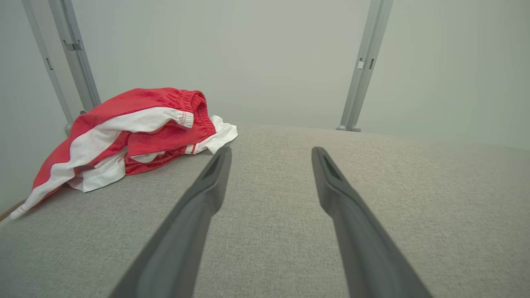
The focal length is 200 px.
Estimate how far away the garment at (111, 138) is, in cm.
28.7
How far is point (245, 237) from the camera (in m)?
0.212
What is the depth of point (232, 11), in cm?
60.0
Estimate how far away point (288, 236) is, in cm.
21.5
